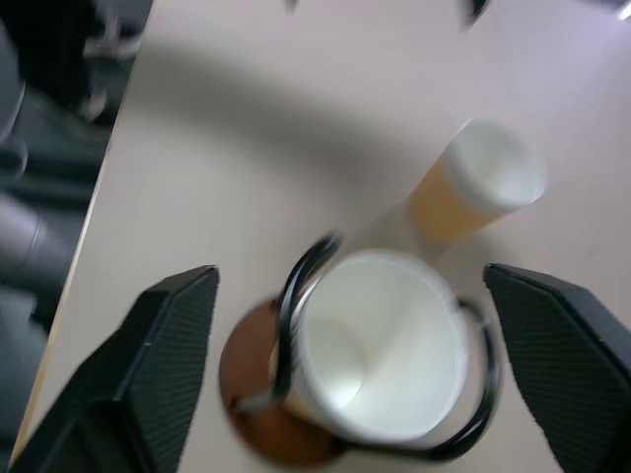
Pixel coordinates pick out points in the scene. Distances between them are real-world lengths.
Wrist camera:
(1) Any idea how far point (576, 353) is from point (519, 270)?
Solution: 3cm.
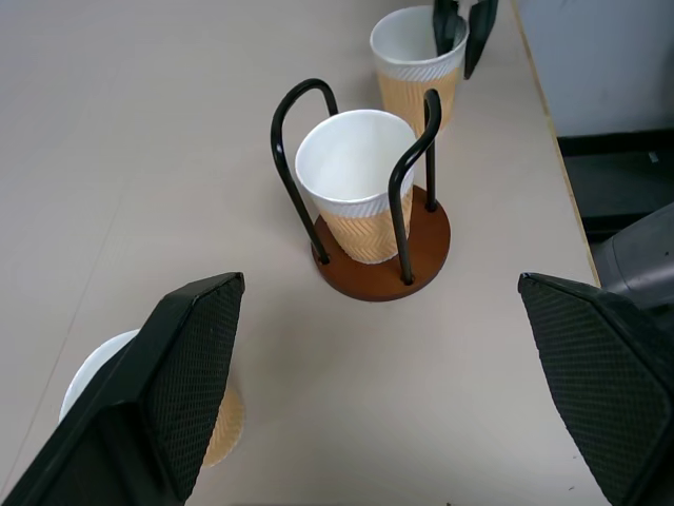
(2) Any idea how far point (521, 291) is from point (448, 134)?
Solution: 28cm.
